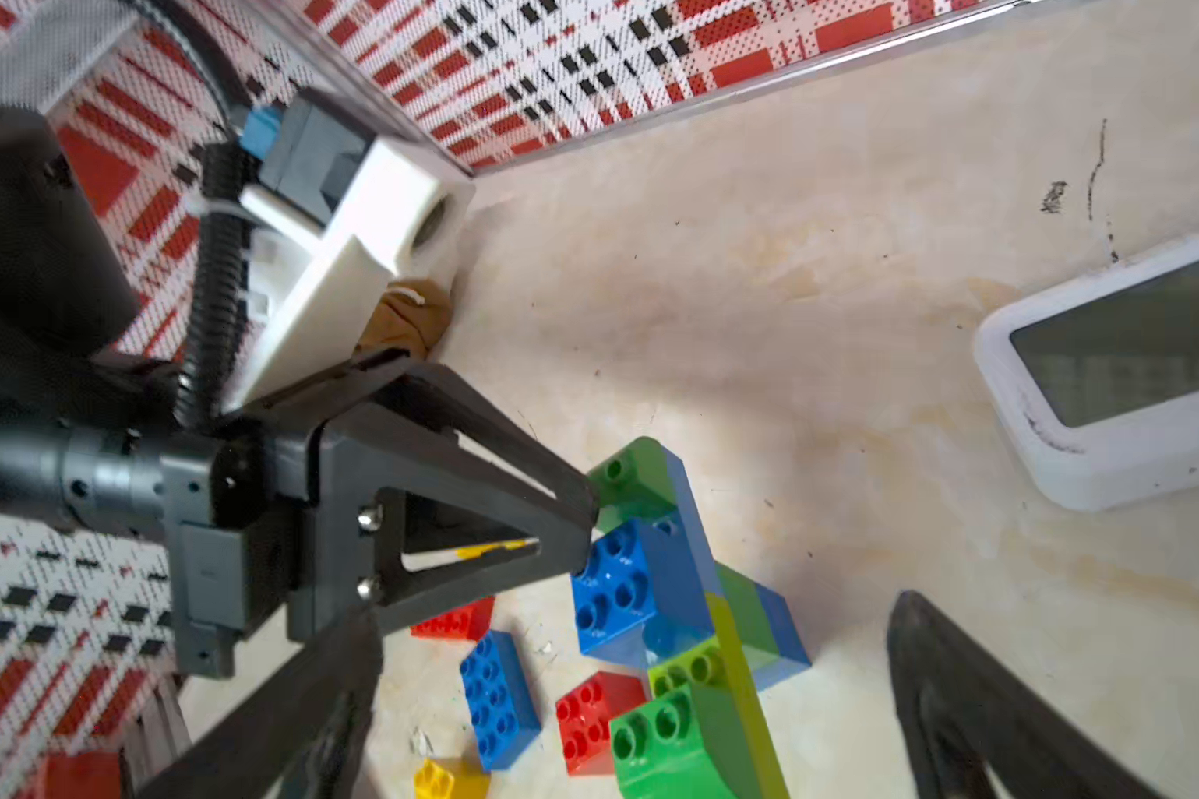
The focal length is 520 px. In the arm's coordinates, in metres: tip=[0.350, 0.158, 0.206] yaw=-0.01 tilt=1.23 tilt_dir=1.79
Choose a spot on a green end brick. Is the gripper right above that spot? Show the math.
Green end brick: pixel (682, 756)
Spot straight below the gripper: (876, 735)
Offset right in the image ≈ -0.026 m
Offset up in the image ≈ -0.012 m
Image right, in the arm's axes = (cos(yaw), sin(yaw)) = (cos(-0.01), sin(-0.01)) = (1.000, -0.010)
Image up, in the arm's axes = (-sin(yaw), cos(yaw)) = (0.010, 1.000)
Move = offset right × image right + offset up × image up = -0.026 × (1.000, -0.010) + (-0.012) × (0.010, 1.000) = (-0.026, -0.012) m
New position = tip + move = (0.350, 0.158) + (-0.026, -0.012) = (0.324, 0.146) m
Length of the move = √((-0.026)² + (-0.012)²) = 0.029 m
Lined up (within 0.02 m)? 0.029 ≥ 0.02, so no
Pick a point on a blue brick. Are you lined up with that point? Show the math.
Blue brick: pixel (495, 684)
Spot straight below the gripper: (876, 735)
Offset right in the image ≈ -0.215 m
Offset up in the image ≈ 0.032 m
Image right, in the arm's axes = (cos(yaw), sin(yaw)) = (cos(-0.01), sin(-0.01)) = (1.000, -0.010)
Image up, in the arm's axes = (-sin(yaw), cos(yaw)) = (0.010, 1.000)
Move = offset right × image right + offset up × image up = -0.215 × (1.000, -0.010) + 0.032 × (0.010, 1.000) = (-0.215, 0.034) m
New position = tip + move = (0.350, 0.158) + (-0.215, 0.034) = (0.135, 0.192) m
Length of the move = √((-0.215)² + 0.034²) = 0.218 m
Lined up (within 0.02 m)? 0.218 ≥ 0.02, so no
